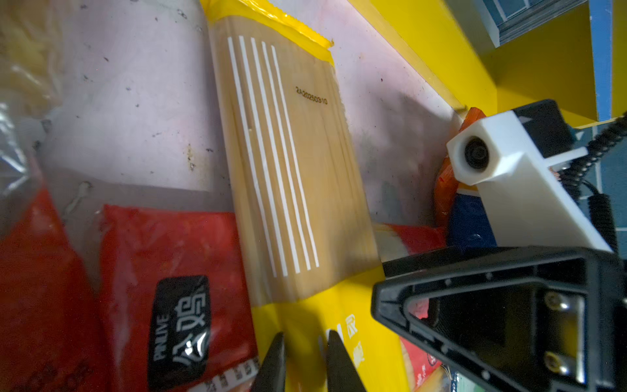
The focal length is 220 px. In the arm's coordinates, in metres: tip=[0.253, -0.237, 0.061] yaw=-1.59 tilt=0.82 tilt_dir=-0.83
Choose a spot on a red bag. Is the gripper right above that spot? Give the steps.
Red bag: at (175, 306)
Spot straight below the gripper: (303, 341)
Offset right in the image ≈ -0.044 m
Offset up in the image ≈ 0.016 m
Image right, in the arm's axes = (cos(yaw), sin(yaw)) = (cos(-1.59), sin(-1.59)) = (-0.019, -1.000)
Image up, in the arm's axes = (-sin(yaw), cos(yaw)) = (1.000, -0.019)
Move = offset right × image right + offset up × image up = -0.044 × (-0.019, -1.000) + 0.016 × (1.000, -0.019) = (0.017, 0.044) m
Goal = tip + move = (0.253, -0.237) + (0.017, 0.044) = (0.270, -0.193) m
Distance to move = √(0.017² + 0.044²) = 0.047 m
Lined up (within 0.02 m)? 0.047 ≥ 0.02, so no
